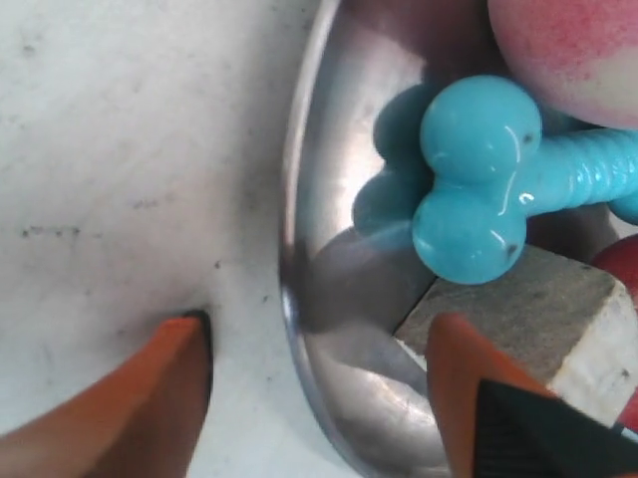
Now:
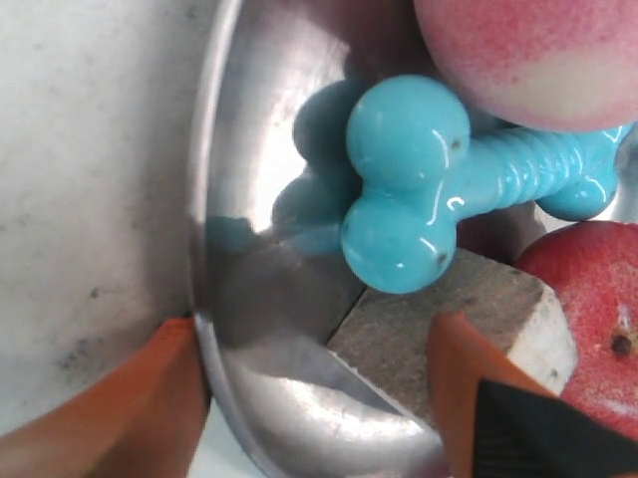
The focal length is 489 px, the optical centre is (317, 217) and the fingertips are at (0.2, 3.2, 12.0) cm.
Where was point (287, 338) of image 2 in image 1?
[358, 327]
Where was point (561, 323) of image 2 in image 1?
[632, 319]
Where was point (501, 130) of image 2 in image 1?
[574, 132]
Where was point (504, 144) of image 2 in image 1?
[577, 145]
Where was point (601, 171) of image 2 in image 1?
out of view
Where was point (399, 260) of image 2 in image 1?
[468, 251]
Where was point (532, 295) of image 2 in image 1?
[603, 289]
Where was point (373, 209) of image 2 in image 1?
[444, 201]
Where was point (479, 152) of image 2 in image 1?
[551, 150]
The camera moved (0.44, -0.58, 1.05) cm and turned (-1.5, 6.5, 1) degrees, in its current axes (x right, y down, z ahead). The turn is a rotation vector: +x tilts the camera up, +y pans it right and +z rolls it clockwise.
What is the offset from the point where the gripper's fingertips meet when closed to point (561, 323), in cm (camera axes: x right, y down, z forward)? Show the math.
Match in image 1: (632, 319)
Lens distortion: small
Corrected for the turn = (632, 319) rotated by (1.5, -6.5, -1) degrees = (559, 295)
Shift in y = 295 - 323 = -28 px
Pixels from centre = 295 - 217 = 78 px
Depth = (focal length * move down - pixels from centre * move ahead) / shift = (489 * (-0.58) - 78 * 1.05) / (-28) = (-283.62 - 81.9) / (-28) = -365.52 / (-28) = 13.1 cm
Right of the camera = (x - centre x) * depth / focal length = (561 - 317) * 13.1 / 489 = 6.5 cm
Down from the camera = (y - centre y) * depth / focal length = (323 - 217) * 13.1 / 489 = 2.8 cm
Offset = (right, down, depth) - fingertips = (6.5, 2.8, 13.1) - (0.2, 3.2, 12.0) = (6.3, -0.4, 1.1) cm
Would the fingertips close on that exact spot? no
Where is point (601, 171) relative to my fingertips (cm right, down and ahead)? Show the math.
Match in image 1: out of view, so can't triangulate
Estimated depth: about 16.7 cm
Right of the camera = (x - centre x) * depth / focal length = (601 - 317) * 16.7 / 489 = 9.7 cm
Down from the camera = (y - centre y) * depth / focal length = (171 - 217) * 16.7 / 489 = -1.6 cm
Offset = (right, down, depth) - fingertips = (9.7, -1.6, 16.7) - (0.2, 3.2, 12.0) = (9.5, -4.8, 4.7) cm
Would the fingertips close on that exact spot? no
